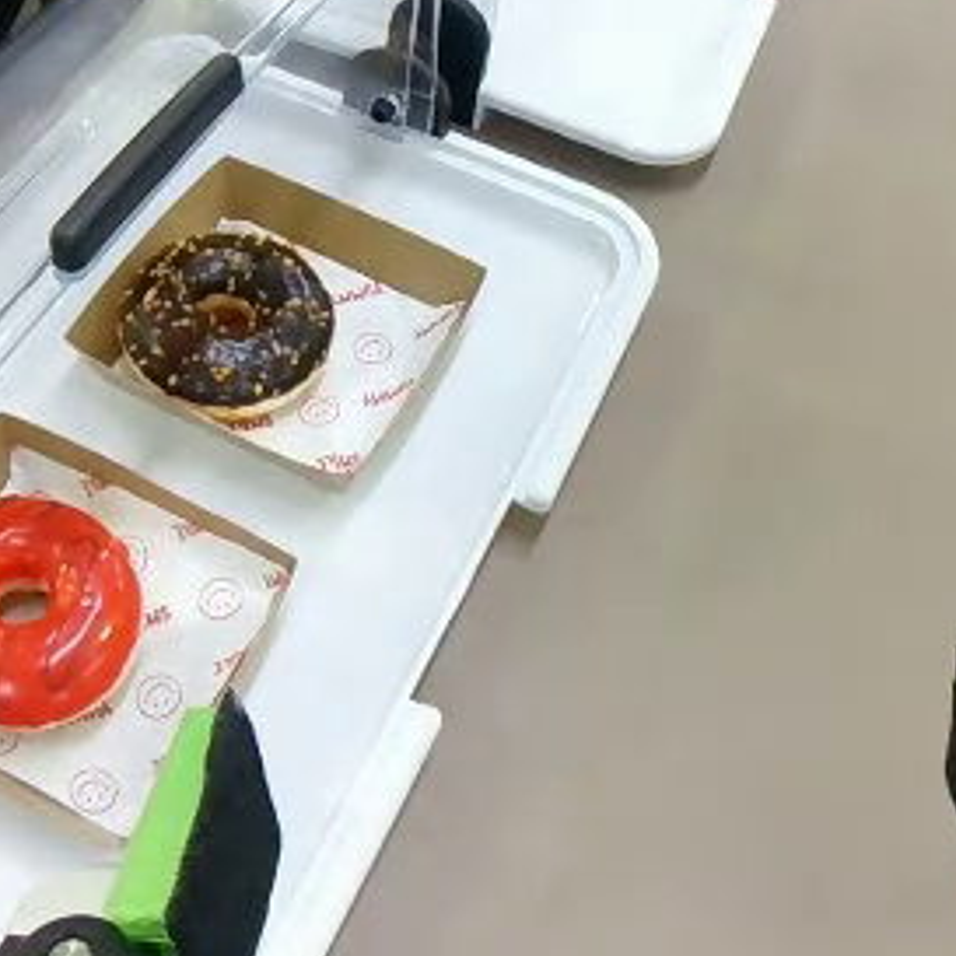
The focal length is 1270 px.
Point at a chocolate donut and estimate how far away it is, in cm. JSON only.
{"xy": [225, 320], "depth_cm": 53.4}
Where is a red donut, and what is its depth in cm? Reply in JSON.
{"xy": [40, 670], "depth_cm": 42.1}
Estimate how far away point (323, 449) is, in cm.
52.6
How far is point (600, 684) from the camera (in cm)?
49.1
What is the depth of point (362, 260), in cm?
58.9
